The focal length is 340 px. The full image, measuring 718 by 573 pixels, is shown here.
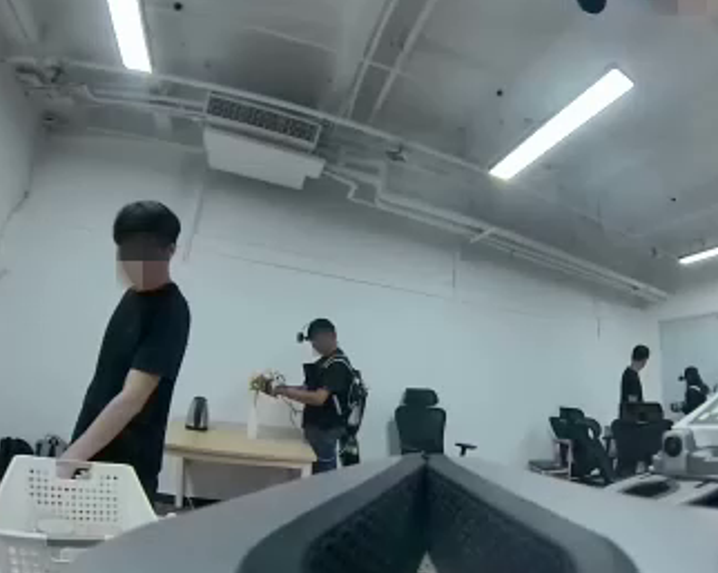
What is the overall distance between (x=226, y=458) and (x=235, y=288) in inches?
60.92

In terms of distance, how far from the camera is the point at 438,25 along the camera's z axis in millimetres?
2062

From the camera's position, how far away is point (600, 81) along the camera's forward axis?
136.7cm

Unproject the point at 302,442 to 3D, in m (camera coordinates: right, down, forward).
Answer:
(-0.421, 1.094, 2.265)

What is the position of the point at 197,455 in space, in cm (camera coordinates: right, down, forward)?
(-91.6, 92.1, 170.3)

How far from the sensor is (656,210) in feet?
11.286

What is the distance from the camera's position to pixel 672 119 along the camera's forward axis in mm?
2133

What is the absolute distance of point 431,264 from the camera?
3491mm

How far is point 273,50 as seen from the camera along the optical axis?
7.685ft

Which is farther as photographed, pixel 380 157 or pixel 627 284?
pixel 627 284

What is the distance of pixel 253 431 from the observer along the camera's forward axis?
7.195ft

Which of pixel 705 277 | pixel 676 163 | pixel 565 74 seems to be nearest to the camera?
pixel 565 74

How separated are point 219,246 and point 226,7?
1.907 m

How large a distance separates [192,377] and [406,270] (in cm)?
220.5

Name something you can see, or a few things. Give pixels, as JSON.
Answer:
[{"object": "basket", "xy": [63, 509]}]

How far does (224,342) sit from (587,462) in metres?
3.806

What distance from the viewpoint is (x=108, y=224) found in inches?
107.84

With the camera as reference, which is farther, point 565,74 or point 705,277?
point 705,277
